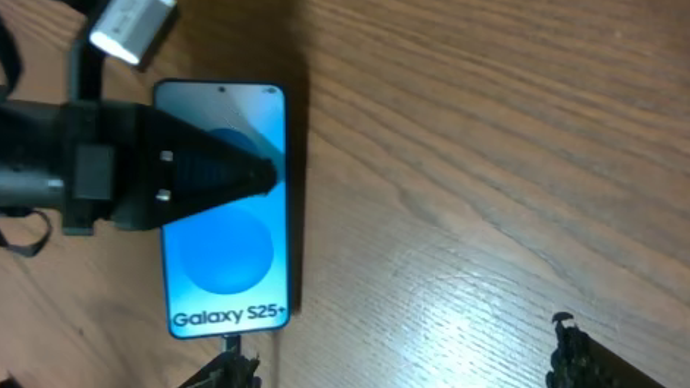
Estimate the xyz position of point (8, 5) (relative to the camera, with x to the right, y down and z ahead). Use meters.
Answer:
(-0.334, -0.188, 0.504)

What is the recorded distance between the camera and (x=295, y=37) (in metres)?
0.306

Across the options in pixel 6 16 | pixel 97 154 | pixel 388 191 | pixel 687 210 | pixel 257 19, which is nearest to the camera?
pixel 687 210

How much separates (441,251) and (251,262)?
120mm

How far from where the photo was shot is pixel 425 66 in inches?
10.13

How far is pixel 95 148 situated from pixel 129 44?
5.9cm

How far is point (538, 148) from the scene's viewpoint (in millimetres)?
227

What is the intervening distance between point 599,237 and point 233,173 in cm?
19.6

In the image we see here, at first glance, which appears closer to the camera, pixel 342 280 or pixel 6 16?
pixel 342 280

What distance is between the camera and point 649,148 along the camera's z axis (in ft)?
0.656

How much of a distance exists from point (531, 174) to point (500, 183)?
16mm

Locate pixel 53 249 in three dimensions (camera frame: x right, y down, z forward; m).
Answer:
(-0.290, 0.056, 0.495)

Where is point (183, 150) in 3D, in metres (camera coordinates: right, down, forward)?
(-0.085, -0.023, 0.260)

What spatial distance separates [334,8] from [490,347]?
21.4cm

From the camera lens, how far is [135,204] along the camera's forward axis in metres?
0.251

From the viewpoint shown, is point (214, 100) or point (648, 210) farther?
point (214, 100)

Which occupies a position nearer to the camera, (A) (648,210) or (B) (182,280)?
(A) (648,210)

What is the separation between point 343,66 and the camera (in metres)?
0.287

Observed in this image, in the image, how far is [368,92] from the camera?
279 mm

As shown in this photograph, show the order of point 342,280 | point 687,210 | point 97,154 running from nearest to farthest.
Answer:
point 687,210 < point 97,154 < point 342,280

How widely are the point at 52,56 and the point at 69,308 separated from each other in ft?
0.795

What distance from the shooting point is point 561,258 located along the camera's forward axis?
22.4cm

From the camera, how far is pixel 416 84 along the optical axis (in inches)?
10.27
